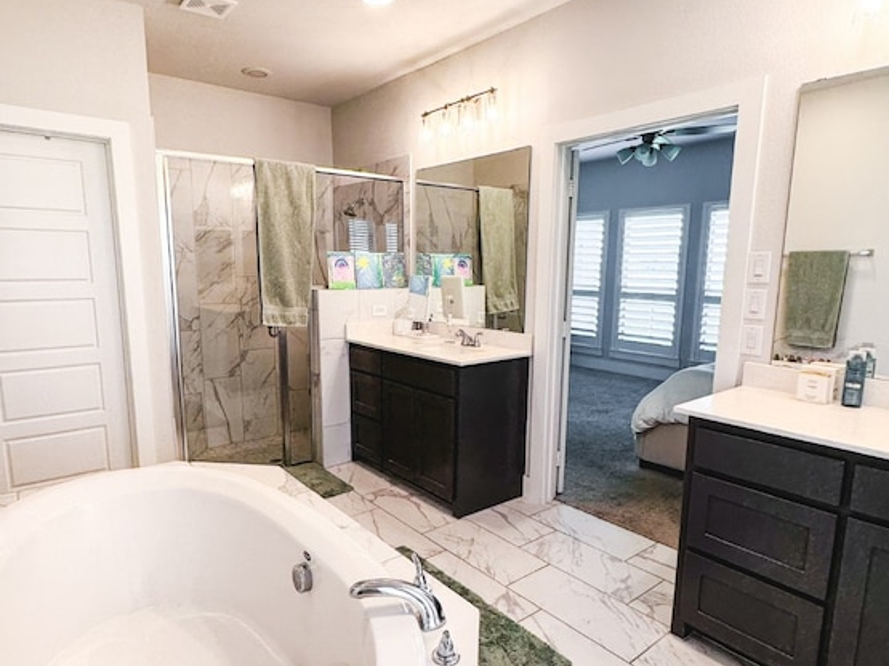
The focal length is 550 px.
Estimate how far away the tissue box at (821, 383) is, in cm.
192.6
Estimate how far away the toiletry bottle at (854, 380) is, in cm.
183.7
